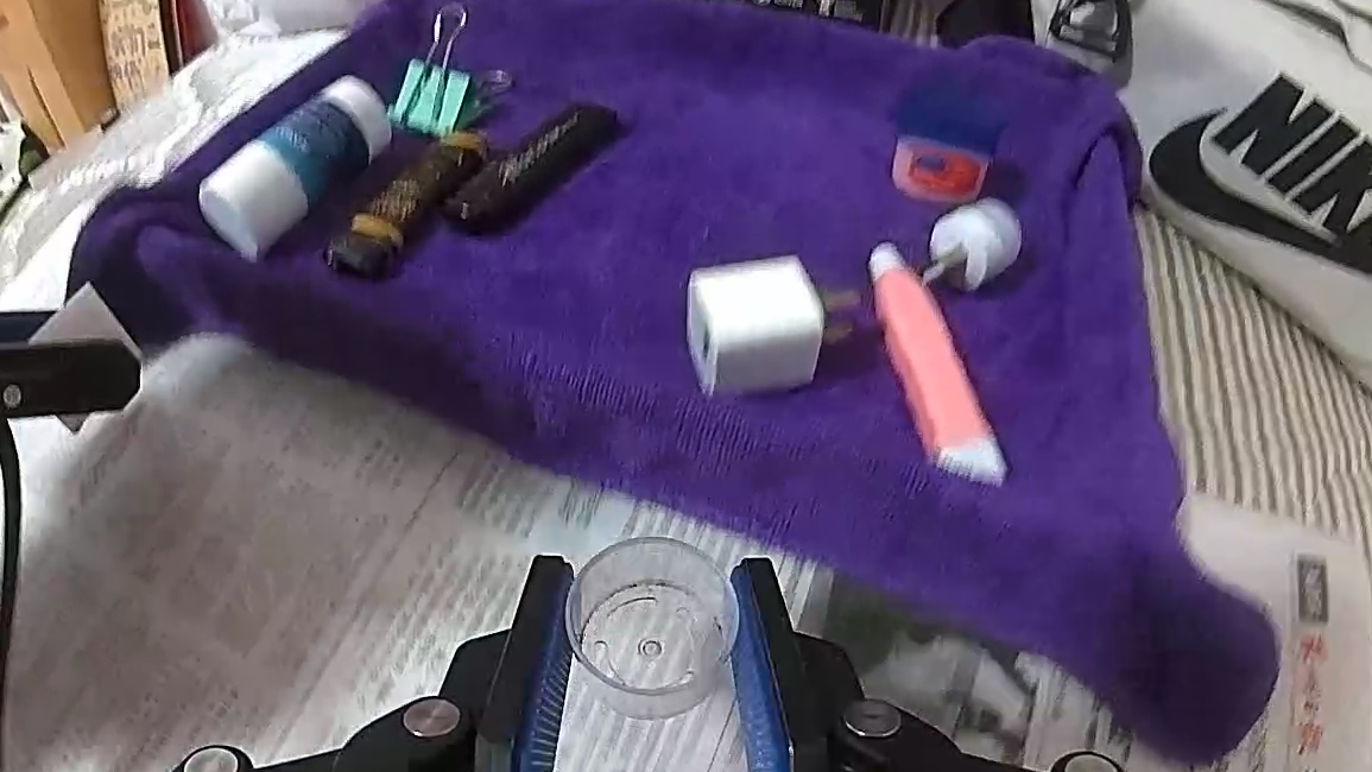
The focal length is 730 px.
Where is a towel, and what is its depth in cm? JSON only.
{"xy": [804, 102], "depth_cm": 28.2}
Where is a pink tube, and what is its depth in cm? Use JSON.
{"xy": [936, 386], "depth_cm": 18.0}
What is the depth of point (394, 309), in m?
0.173
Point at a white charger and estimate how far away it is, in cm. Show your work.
Location: (758, 317)
Edges: (751, 263), (762, 391)
Apparent span = √((762 − 751)² + (391 − 263)²) = 128 px
Actual span ≈ 3.3 cm
Distance from the camera = focal length × actual span / apparent span = 730 × 3.3 / 128 = 18.8 cm
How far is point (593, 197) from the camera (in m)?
0.251
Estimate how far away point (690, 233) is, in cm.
23.7
